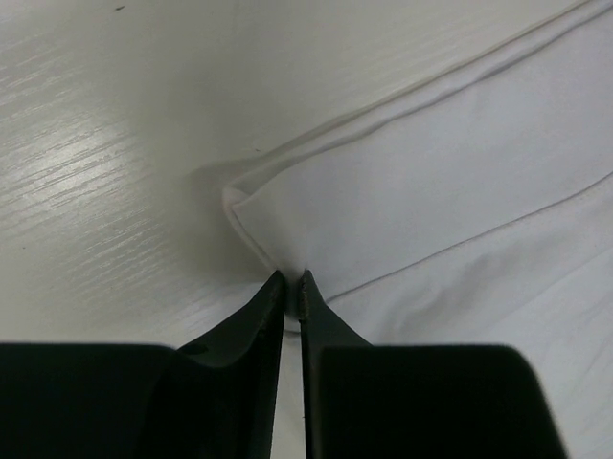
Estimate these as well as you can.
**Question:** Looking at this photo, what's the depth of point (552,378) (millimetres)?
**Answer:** 243

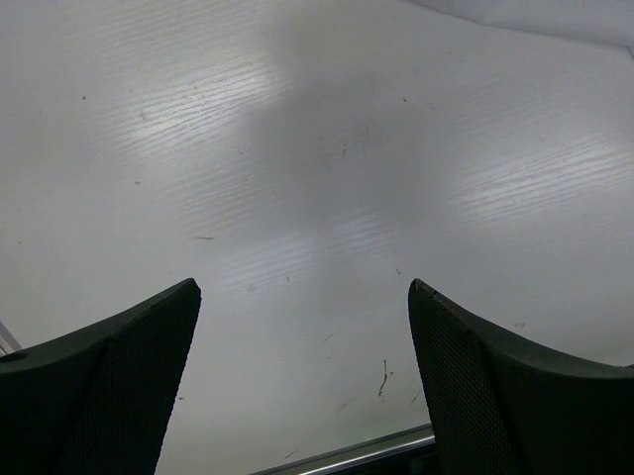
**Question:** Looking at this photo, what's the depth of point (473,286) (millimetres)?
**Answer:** 305

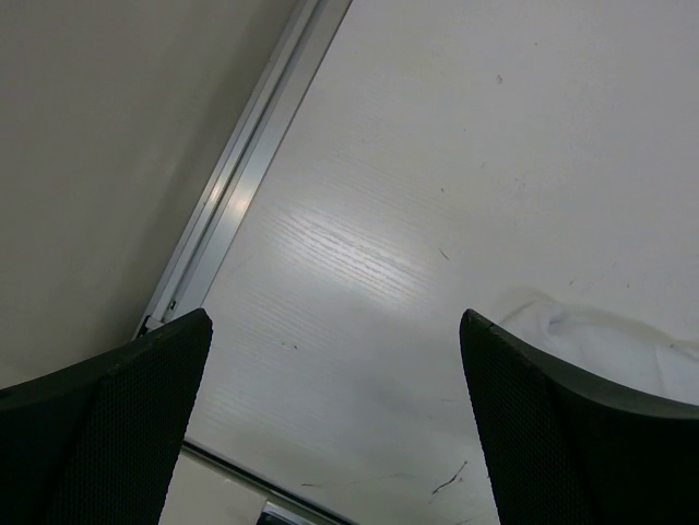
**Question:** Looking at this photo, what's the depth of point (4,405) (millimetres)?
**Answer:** 70

